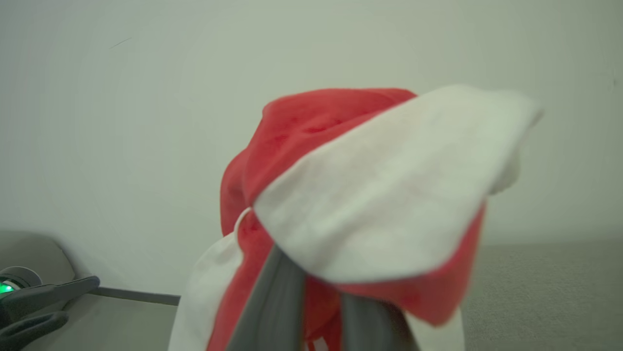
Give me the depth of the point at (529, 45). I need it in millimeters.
Roughly 368 mm from the viewpoint.

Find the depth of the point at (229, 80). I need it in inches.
About 20.3 in from the camera.

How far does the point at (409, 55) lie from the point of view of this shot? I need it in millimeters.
It's roughly 417 mm from the lens.

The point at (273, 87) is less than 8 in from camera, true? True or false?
false

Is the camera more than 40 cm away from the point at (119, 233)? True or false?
true

